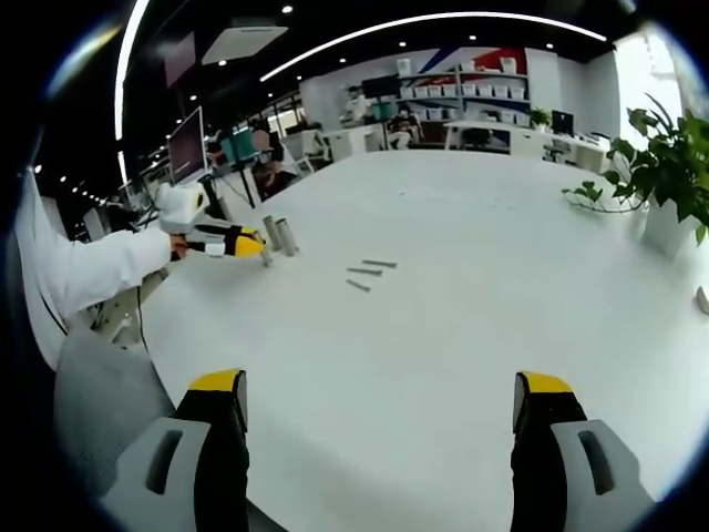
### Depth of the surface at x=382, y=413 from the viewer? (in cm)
Its depth is about 17.0 cm.

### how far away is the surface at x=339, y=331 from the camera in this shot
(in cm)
Looks like 24.9 cm.

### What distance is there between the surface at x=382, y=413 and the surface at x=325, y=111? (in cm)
Straight line: 594.9 cm.

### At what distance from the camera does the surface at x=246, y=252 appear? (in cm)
Close to 32.6 cm.

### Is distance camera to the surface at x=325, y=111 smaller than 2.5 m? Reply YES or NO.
NO

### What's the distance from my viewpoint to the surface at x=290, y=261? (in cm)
38.4 cm, roughly.

